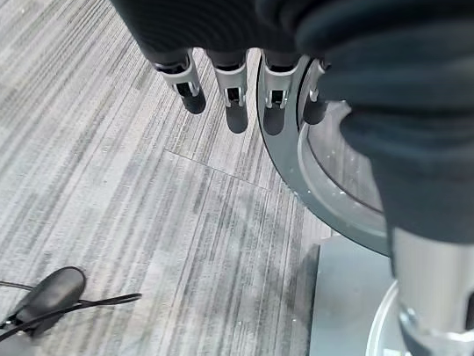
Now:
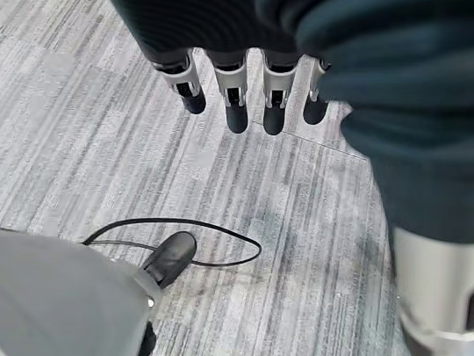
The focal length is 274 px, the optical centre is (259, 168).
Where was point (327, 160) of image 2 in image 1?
[237, 191]
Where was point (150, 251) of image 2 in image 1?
[26, 292]
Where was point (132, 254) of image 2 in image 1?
[3, 295]
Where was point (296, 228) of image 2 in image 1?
[202, 258]
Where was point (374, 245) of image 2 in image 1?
[275, 272]
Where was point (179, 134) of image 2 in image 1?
[77, 158]
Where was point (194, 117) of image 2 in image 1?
[97, 140]
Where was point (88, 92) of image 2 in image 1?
out of view
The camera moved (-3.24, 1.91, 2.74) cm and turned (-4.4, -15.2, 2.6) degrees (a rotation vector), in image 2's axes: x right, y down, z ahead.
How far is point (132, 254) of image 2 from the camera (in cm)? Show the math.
Match in image 1: (3, 295)
Lens distortion: small
With the camera's turn undone = (3, 295) rotated by (4.4, 15.2, -2.6) degrees = (123, 259)
Disparity in x = 123 - 132 = -9 px, too small to triangulate
Estimated depth ≈ 48.3 cm
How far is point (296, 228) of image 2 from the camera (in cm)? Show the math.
Match in image 1: (202, 258)
Lens distortion: small
With the camera's turn undone = (202, 258) rotated by (4.4, 15.2, -2.6) degrees = (279, 235)
Disparity in x = 279 - 296 = -17 px
Pixels from centre = 279 - 259 = 20 px
Depth = (focal length * move right - pixels from centre * move ahead) / disparity = (274 * (-3.24) - 20 * 2.74) / (-17) = (-887.76 - 54.8) / (-17) = -942.56 / (-17) = 55.4 cm
